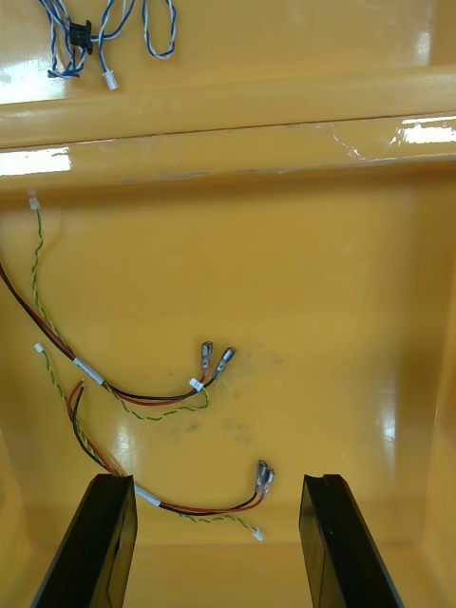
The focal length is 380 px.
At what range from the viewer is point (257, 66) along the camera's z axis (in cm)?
18.8

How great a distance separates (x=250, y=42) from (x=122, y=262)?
0.134 meters

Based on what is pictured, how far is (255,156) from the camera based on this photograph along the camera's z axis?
14.1cm

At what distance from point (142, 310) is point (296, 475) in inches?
6.25

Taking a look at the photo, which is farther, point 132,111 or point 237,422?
point 237,422

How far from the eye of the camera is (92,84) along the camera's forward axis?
193mm

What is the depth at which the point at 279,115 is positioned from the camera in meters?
0.137

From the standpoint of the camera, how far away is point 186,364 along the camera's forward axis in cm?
24.0

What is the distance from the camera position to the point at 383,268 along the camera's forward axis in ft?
0.711

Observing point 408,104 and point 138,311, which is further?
point 138,311

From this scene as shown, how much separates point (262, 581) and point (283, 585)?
0.015m

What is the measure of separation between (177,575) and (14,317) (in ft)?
0.714

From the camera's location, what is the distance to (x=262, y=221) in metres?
0.211

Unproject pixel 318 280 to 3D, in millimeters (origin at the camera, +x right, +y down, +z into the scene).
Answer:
(58, -14, 221)

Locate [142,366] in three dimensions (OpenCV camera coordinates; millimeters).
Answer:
(-50, 40, 242)

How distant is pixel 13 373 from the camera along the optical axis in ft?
0.813

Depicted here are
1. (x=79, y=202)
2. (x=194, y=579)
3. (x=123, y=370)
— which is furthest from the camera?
(x=194, y=579)

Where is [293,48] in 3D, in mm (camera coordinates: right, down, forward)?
(37, -127, 185)

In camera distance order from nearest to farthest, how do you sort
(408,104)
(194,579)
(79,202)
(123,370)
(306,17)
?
(408,104), (306,17), (79,202), (123,370), (194,579)

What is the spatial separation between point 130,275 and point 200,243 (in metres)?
0.046

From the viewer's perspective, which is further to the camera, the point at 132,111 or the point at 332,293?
the point at 332,293

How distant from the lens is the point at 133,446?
0.261m

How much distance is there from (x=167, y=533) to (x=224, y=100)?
0.966ft
